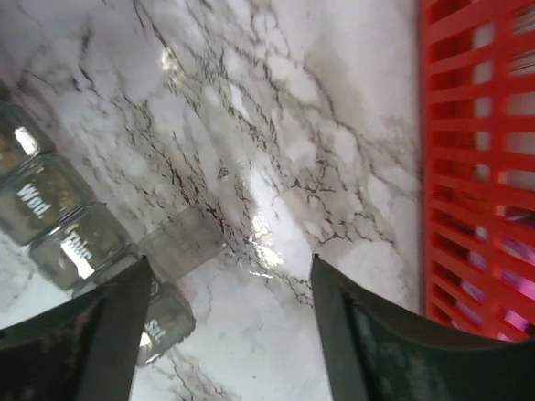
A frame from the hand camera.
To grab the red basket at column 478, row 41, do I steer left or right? Right, I think.
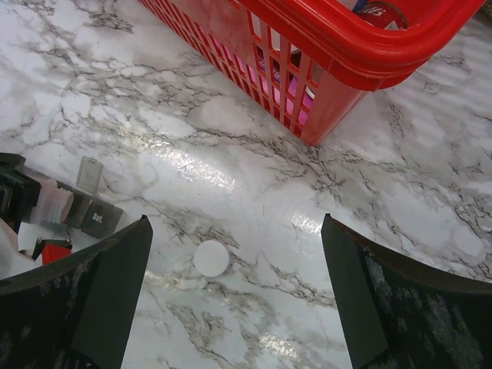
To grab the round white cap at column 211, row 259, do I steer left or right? Left, I think.
